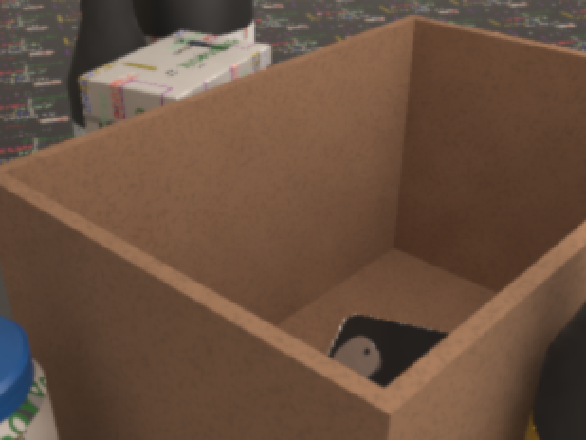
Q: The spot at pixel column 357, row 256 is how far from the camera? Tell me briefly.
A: About 54.2 centimetres from the camera.
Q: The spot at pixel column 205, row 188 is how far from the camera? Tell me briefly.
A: About 40.1 centimetres from the camera.
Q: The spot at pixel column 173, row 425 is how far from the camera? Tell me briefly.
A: About 27.5 centimetres from the camera.
